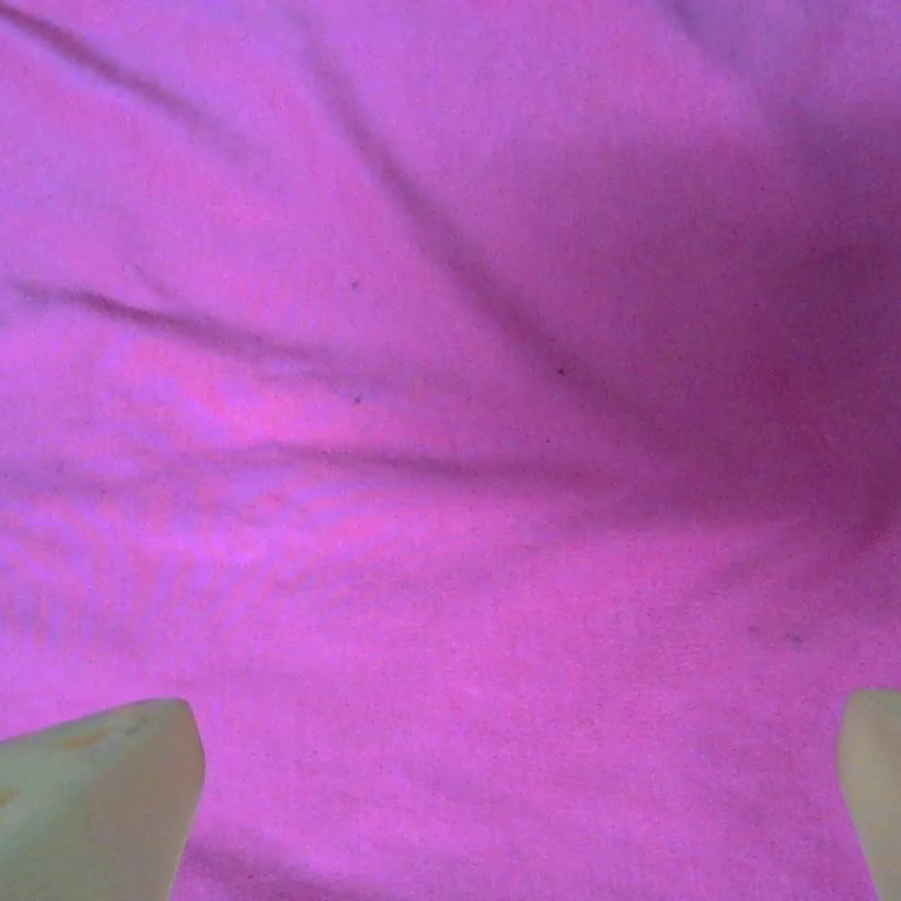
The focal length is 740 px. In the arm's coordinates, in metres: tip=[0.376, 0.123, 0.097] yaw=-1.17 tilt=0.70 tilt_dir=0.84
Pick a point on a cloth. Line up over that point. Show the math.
Cloth: at (507, 402)
Spot straight below the gripper: (635, 663)
Error right in the picture ≈ -0.029 m
Error up in the picture ≈ 0.064 m
Picture right, in the arm's axes = (cos(yaw), sin(yaw)) = (cos(-1.17), sin(-1.17)) = (0.390, -0.921)
Picture up, in the arm's axes = (-sin(yaw), cos(yaw)) = (0.921, 0.390)
Move = error right × picture right + error up × picture up = -0.029 × (0.390, -0.921) + 0.064 × (0.921, 0.390) = (0.048, 0.052) m
New position = tip + move = (0.376, 0.123) + (0.048, 0.052) = (0.424, 0.175) m
Distance to move = √(0.048² + 0.052²) = 0.071 m
Lined up already (within 0.02 m)? 0.071 ≥ 0.02, so no
